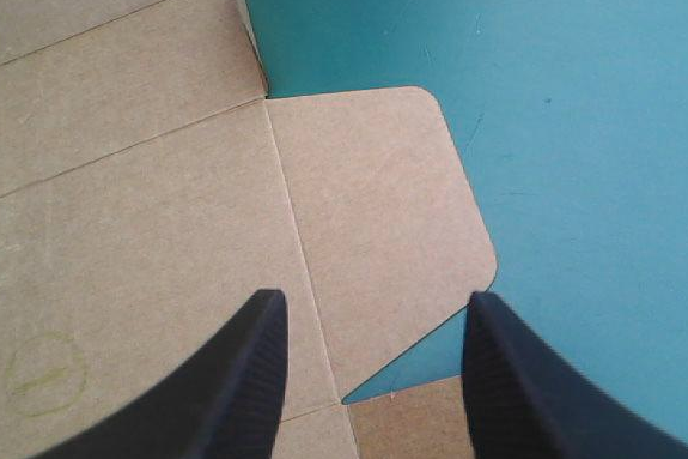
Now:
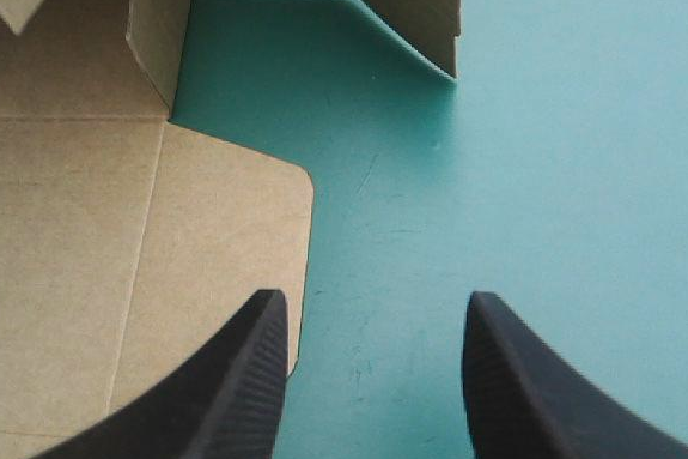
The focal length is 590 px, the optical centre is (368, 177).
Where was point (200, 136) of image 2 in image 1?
[299, 95]
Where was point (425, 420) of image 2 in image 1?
hidden
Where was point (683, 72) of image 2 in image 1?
out of view
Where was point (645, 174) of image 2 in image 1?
out of view
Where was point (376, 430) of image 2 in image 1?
hidden
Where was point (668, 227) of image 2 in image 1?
out of view
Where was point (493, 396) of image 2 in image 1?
on the gripper
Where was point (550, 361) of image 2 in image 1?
on the gripper
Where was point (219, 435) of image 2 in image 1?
on the gripper
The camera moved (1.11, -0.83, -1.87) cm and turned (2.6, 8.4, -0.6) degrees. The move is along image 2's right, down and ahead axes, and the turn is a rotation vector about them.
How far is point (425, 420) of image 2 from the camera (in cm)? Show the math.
In image 1: hidden, so can't triangulate
Depth by eye ≈ 29.8 cm
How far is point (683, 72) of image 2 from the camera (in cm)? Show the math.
In image 1: out of view, so can't triangulate
Depth by eye ≈ 35.2 cm
